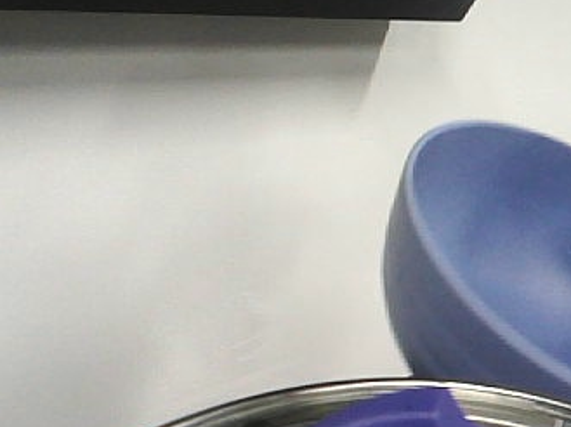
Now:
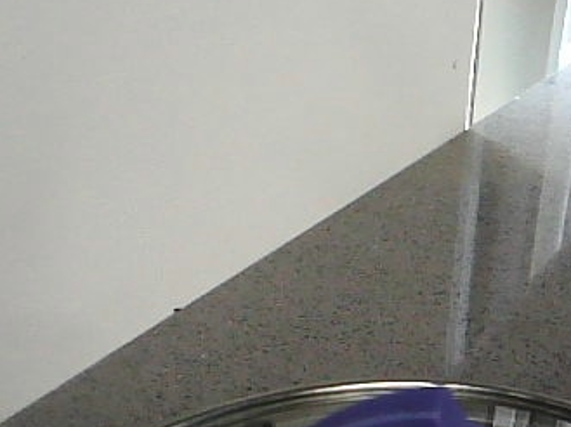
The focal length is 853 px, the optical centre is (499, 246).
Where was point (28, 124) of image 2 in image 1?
[335, 254]
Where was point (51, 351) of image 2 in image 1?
hidden
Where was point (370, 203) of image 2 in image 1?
hidden
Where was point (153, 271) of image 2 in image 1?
[383, 354]
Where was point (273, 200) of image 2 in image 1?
hidden
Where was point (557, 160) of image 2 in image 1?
out of view
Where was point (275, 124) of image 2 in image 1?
hidden
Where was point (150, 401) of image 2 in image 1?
out of view
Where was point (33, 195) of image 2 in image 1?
[329, 295]
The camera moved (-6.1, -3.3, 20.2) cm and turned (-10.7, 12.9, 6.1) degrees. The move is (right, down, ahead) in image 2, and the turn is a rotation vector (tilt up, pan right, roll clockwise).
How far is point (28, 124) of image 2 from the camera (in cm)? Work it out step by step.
Match in image 1: (335, 254)
Lens distortion: too large to triangulate
Depth by eye ≈ 33.7 cm
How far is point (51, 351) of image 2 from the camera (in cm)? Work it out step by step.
Match in image 1: hidden, so can't triangulate
Depth by eye ≈ 38.6 cm
